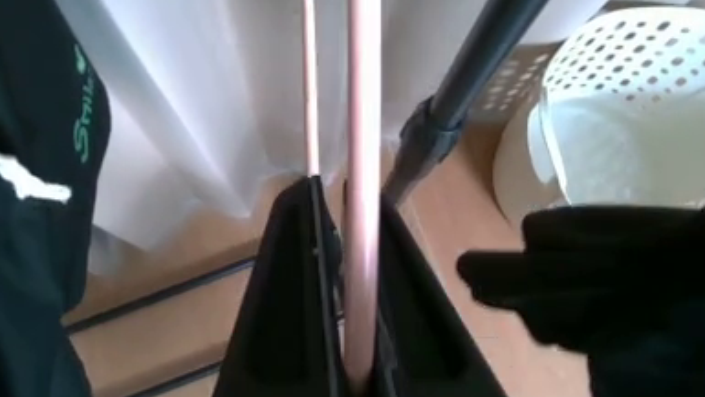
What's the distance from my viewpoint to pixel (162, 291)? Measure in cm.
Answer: Pixel (162, 291) has a depth from the camera of 112.5 cm.
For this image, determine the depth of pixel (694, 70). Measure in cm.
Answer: The depth of pixel (694, 70) is 109.4 cm.
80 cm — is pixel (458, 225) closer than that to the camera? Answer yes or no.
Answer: No.
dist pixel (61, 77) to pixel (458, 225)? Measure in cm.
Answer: The distance separating pixel (61, 77) and pixel (458, 225) is roughly 92.0 cm.
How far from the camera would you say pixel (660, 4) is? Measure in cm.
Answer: Pixel (660, 4) has a depth from the camera of 102.3 cm.
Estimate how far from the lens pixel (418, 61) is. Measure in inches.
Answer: Pixel (418, 61) has a depth from the camera of 35.6 in.
